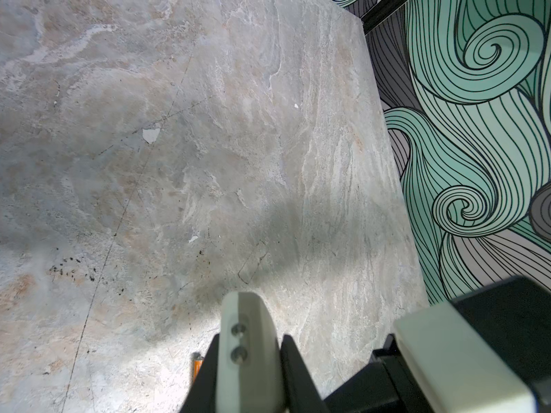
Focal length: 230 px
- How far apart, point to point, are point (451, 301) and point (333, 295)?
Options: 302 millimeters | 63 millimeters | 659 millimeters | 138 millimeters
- 302 millimeters
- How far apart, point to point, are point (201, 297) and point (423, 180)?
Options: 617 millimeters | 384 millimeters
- 617 millimeters
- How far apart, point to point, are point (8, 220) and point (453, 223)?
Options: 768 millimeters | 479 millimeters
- 768 millimeters
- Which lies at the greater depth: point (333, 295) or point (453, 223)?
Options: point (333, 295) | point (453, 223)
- point (453, 223)
